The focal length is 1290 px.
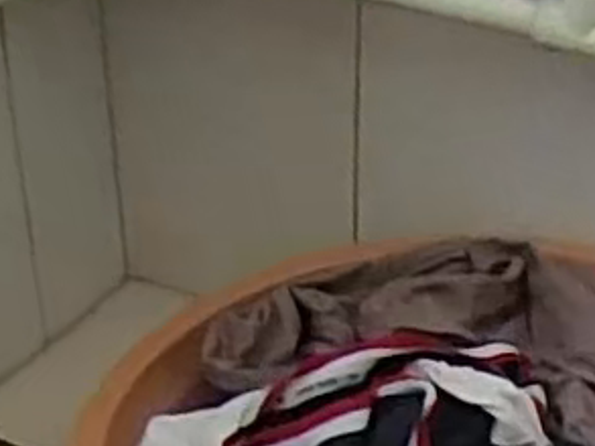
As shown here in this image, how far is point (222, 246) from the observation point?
123.4 centimetres

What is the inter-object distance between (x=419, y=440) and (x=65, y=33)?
51.8 centimetres

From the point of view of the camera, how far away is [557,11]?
86.2 cm

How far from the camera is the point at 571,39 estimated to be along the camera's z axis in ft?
2.823

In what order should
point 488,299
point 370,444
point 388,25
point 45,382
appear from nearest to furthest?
point 370,444
point 488,299
point 388,25
point 45,382

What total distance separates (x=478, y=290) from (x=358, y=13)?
0.764ft

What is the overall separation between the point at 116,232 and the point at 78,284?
0.060 m

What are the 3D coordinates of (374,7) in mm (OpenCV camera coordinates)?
(56, -156, 948)

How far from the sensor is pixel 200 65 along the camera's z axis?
1.085 meters

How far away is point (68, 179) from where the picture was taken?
1172 millimetres

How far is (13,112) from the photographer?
1.084 meters

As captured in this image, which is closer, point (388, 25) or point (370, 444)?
point (370, 444)

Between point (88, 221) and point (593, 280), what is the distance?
0.495m

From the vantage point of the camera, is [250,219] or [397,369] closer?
[397,369]

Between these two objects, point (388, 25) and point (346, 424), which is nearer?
point (346, 424)

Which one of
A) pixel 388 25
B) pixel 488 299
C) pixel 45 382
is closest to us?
pixel 488 299

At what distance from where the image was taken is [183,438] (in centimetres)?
74.7

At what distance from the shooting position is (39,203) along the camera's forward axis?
116.0cm

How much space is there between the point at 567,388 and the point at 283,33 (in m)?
0.373

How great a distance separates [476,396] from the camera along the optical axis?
0.722 meters

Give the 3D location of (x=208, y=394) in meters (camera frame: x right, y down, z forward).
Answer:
(-0.056, 0.108, 0.814)

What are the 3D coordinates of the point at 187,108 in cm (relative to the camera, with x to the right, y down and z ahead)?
(-9.3, -9.8, 112.7)

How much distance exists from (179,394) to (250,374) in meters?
0.046
